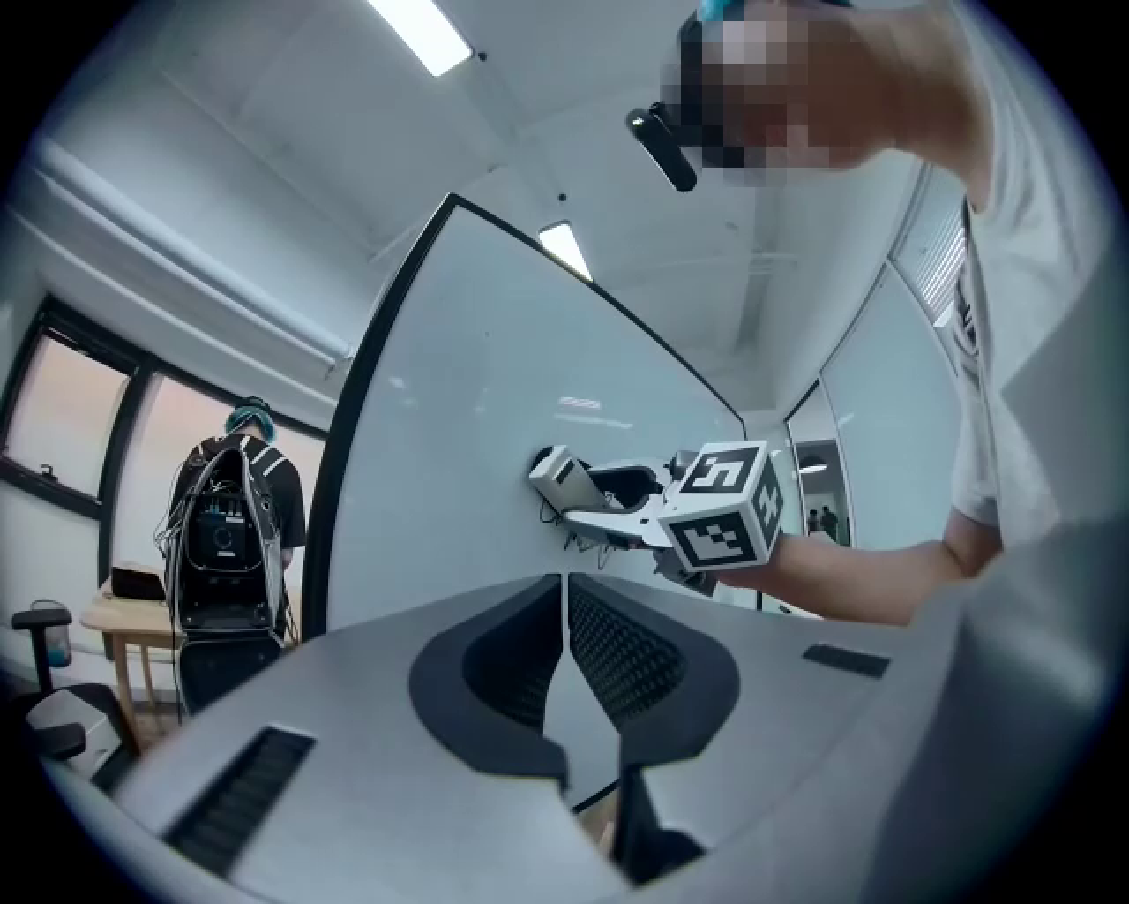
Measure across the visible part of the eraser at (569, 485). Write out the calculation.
True span ≈ 5.4 cm
Opposite edges: (549, 504), (586, 471)
Span in the image = √((586 - 549)² + (504 - 471)²) = 50 px
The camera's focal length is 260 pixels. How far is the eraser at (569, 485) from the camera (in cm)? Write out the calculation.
Depth = focal length × true span / span in the image = 260 × 5.4 / 50 = 28.1 cm
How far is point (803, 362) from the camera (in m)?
1.78
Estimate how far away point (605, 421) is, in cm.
40.3
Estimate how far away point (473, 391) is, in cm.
27.2
